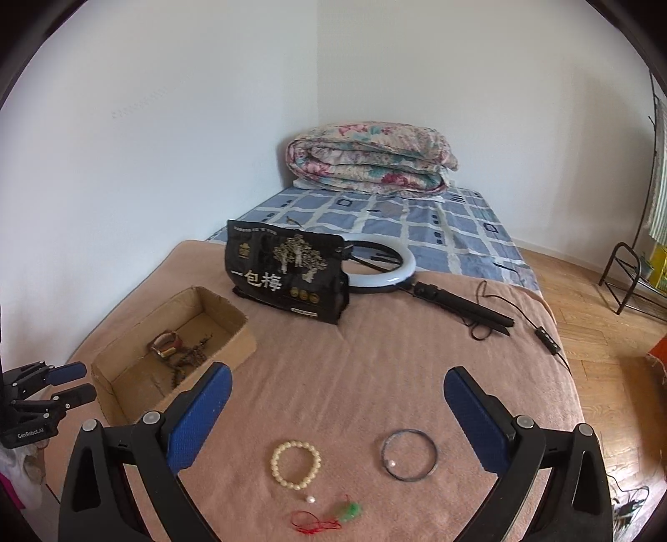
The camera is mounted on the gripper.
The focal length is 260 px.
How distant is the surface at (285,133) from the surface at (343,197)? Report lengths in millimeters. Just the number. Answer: 455
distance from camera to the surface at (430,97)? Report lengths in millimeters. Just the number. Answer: 1065
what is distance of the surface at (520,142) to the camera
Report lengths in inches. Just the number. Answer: 40.3
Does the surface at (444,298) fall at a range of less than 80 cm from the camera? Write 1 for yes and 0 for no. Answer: 1
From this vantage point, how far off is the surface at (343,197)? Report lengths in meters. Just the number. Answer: 1.017
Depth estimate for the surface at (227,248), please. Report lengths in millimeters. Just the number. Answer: 453
